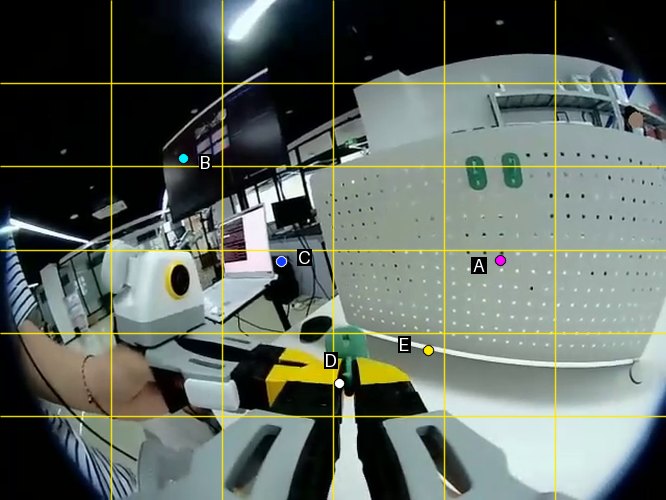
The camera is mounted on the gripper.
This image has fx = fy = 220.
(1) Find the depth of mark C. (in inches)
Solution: 99.4 inches.
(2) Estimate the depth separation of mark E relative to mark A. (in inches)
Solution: 5.2 inches.
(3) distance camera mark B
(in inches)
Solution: 23.8 inches.
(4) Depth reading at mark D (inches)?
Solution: 3.3 inches.
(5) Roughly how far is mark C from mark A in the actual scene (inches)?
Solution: 97.4 inches.
